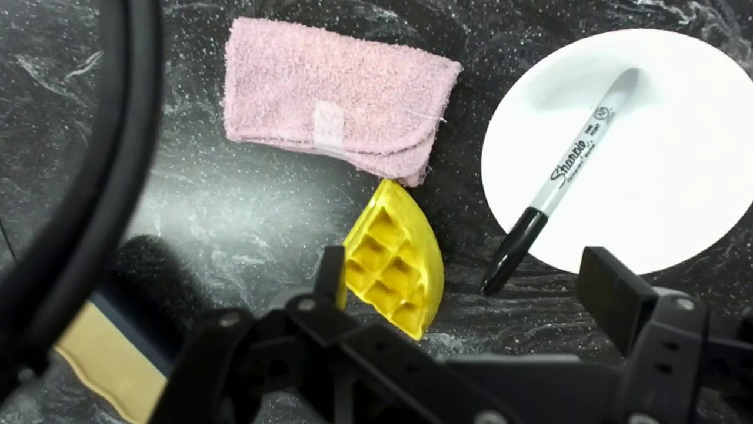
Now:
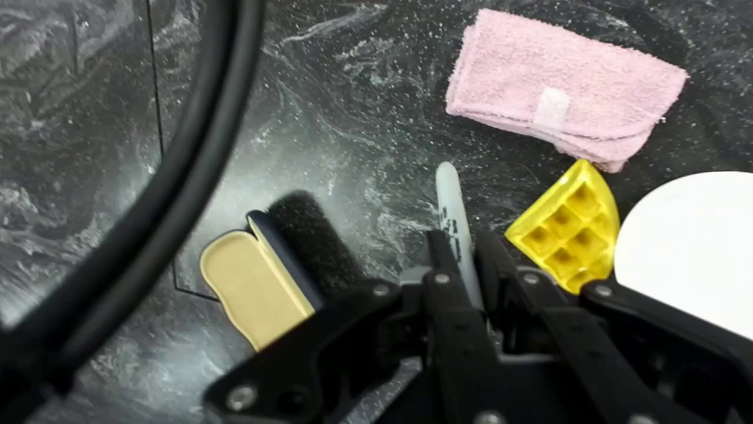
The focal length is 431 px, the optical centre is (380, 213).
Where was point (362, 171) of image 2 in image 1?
[182, 208]
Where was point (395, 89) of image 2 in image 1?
[188, 117]
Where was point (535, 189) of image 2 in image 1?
[351, 210]
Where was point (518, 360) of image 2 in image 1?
on the gripper
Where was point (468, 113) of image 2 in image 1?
[249, 140]
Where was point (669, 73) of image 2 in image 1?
[435, 71]
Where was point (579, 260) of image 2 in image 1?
[399, 292]
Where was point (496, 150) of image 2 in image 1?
[303, 172]
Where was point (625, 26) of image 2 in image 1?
[394, 16]
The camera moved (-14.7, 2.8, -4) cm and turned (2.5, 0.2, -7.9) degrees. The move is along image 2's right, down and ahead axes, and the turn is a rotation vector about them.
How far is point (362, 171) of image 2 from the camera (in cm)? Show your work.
Same point in image 1: (182, 208)
Lens distortion: small
With the camera's turn undone = (182, 208) rotated by (-2.5, -0.2, 7.9) degrees = (182, 199)
Disparity in x = 182 - 362 = -180 px
Pixels from centre = 182 - 380 = -198 px
Depth = (focal length × move right - pixels from centre × move ahead) / disparity = (431 × (-14.7) - (-198) × (-4)) / (-180) = (-6335.7 - 792) / (-180) = -7127.7 / (-180) = 39.6 cm
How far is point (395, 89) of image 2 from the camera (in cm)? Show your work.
Same point in image 1: (188, 117)
Lens distortion: small
With the camera's turn undone = (188, 117) rotated by (-2.5, -0.2, 7.9) degrees = (202, 111)
Disparity in x = 202 - 395 = -193 px
Pixels from centre = 202 - 380 = -178 px
Depth = (focal length × move right - pixels from centre × move ahead) / disparity = (431 × (-14.7) - (-178) × (-4)) / (-193) = (-6335.7 - 712) / (-193) = -7047.7 / (-193) = 36.5 cm
